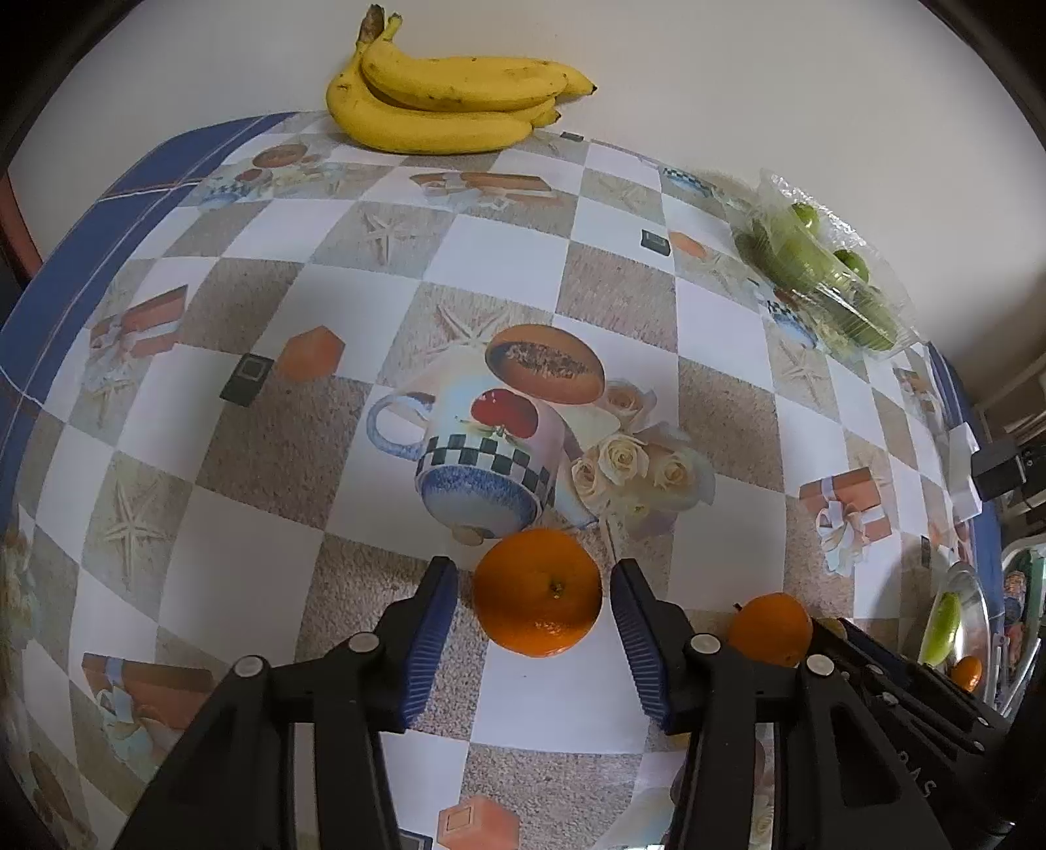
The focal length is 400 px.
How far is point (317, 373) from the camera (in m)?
0.15
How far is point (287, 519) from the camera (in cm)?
12.9
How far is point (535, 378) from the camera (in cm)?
16.9
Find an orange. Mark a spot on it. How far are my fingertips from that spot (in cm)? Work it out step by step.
Where the fingertips would meet: pixel (529, 565), depth ≈ 13.1 cm
Orange: pixel (537, 592), depth ≈ 10.5 cm
Ahead = object depth − fingertip depth = 10.5 − 13.1 = -2.6 cm
Right of the fingertips ≈ 0.2 cm
Down from the fingertips ≈ 0.1 cm
Straight-line distance = √(ahead² + right² + down²) = √((-2.6)² + 0.2² + 0.1²) = 2.6 cm
